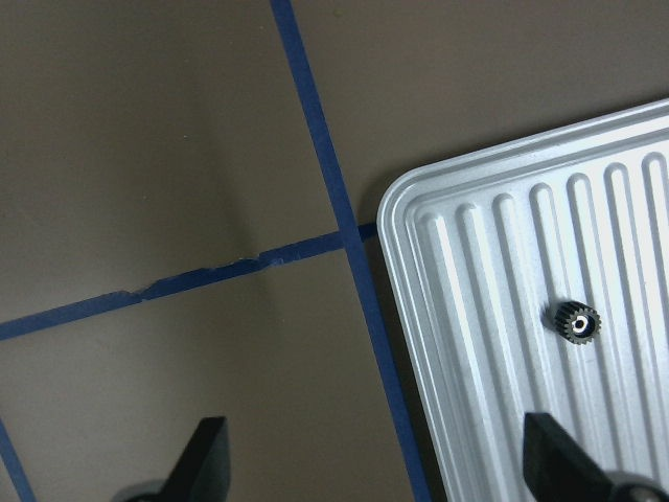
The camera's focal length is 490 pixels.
1. Q: lateral offset of the small black toothed gear from the end effector's fingertips.
1: 119 millimetres left
2: 119 millimetres right
2
2. Compute the distance along the gripper's forward axis from the finger tips to the small black toothed gear.
1: 106 millimetres
2: 49 millimetres
1
